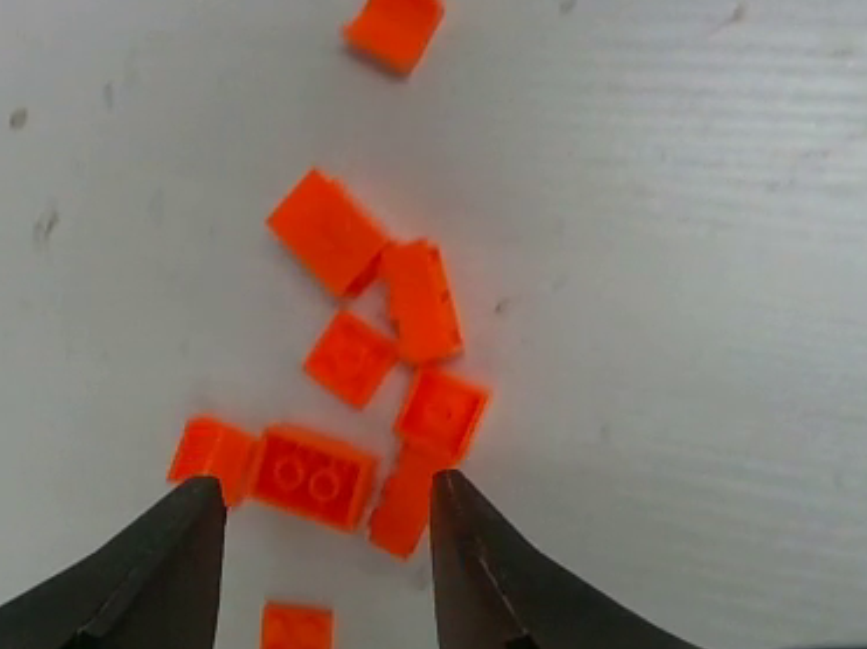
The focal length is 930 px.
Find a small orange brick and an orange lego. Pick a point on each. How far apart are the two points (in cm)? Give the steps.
Small orange brick: pixel (293, 633), depth ≈ 20.8 cm
Orange lego: pixel (403, 15), depth ≈ 19.3 cm
Offset across the image ≈ 13.6 cm
Depth offset = 20.8 - 19.3 = 1.5 cm
Straight-line distance = √(offset across the image² + depth offset²) = √(13.6² + 1.5²) = 13.7 cm
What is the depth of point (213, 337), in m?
0.21
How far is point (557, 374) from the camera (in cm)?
19.2
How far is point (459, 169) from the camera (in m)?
0.20
